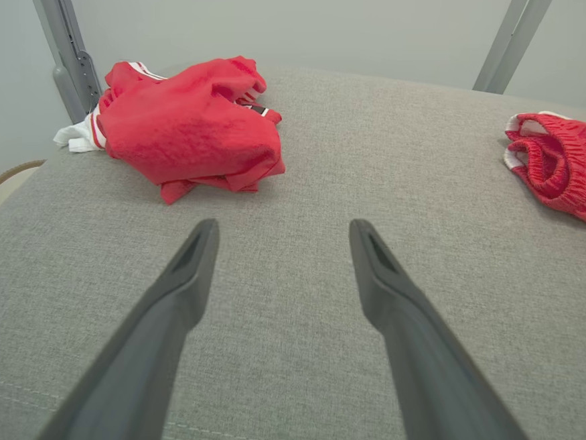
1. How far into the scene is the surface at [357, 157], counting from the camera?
316 mm.
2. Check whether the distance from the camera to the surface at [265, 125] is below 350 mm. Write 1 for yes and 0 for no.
1
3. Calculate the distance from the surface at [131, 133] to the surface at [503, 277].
280 mm.
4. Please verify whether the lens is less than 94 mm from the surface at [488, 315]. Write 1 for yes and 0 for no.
0
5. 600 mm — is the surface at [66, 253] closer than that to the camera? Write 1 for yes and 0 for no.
1
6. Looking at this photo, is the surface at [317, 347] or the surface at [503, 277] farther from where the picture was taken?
The surface at [503, 277].
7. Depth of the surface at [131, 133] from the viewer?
217 mm.
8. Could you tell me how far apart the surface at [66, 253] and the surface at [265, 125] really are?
172 mm.
